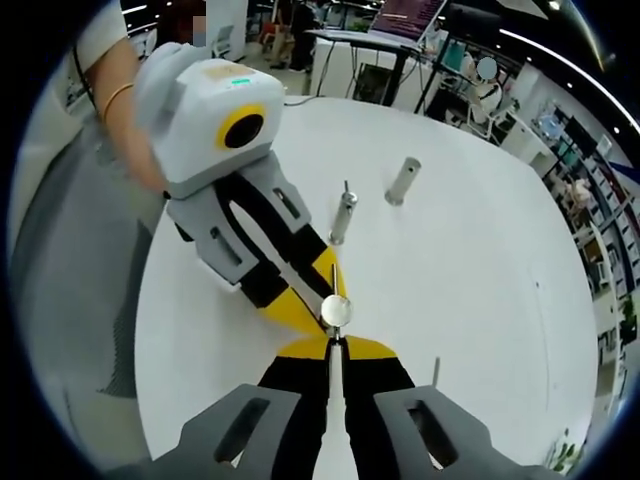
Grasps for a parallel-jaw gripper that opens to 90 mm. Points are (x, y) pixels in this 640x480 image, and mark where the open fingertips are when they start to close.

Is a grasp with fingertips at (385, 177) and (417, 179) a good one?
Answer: Yes

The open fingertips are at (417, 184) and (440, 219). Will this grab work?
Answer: No

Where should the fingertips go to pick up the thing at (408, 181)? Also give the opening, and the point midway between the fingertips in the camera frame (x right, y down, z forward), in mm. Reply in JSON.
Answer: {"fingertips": [[388, 172], [418, 189]], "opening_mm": 41, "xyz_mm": [88, -75, 236]}

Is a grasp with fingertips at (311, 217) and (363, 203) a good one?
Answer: Yes

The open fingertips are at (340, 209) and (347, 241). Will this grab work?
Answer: No

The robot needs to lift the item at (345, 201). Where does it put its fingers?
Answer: [[321, 214], [356, 209]]

